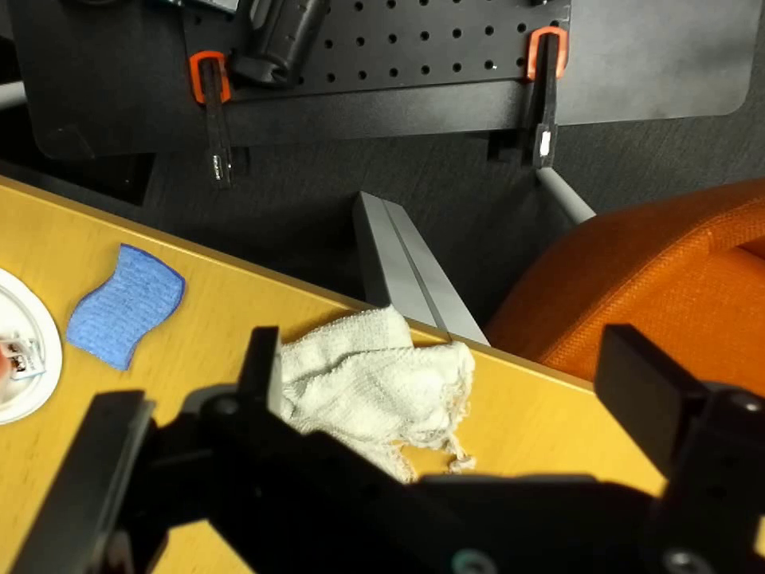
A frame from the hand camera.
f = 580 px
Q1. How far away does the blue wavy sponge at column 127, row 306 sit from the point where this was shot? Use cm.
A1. 53.6 centimetres.

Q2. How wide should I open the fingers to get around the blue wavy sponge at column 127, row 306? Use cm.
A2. 6.0 centimetres.

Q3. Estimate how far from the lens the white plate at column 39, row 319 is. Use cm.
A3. 54.7 centimetres.

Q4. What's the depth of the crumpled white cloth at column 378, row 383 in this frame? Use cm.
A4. 54.0 centimetres.

